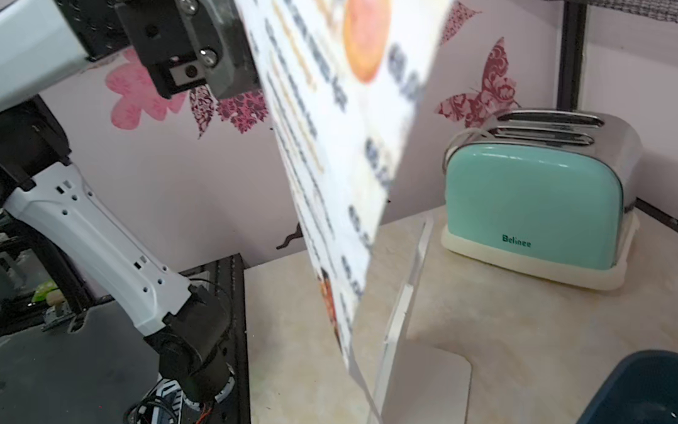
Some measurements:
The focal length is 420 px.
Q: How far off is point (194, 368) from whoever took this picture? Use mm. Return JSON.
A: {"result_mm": 514}
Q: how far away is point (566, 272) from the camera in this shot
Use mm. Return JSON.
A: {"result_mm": 590}
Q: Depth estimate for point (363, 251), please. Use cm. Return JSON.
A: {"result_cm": 6.9}
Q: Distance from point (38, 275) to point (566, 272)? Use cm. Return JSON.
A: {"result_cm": 101.2}
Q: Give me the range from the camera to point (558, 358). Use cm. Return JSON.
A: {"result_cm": 51.5}
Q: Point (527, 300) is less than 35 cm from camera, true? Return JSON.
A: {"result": false}
